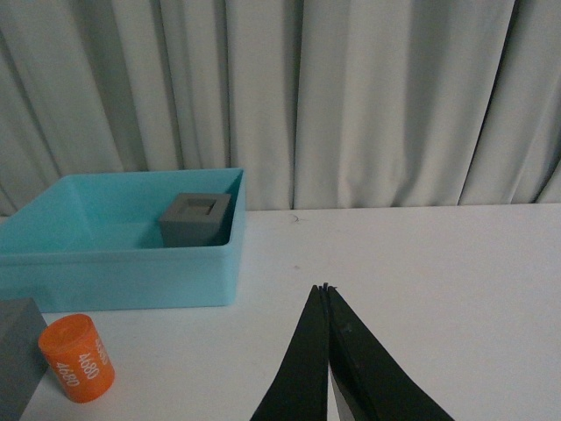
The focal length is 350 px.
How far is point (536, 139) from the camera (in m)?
0.615
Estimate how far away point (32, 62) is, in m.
0.525
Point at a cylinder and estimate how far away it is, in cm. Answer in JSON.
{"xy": [77, 359], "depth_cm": 32.7}
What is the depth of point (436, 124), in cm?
59.8
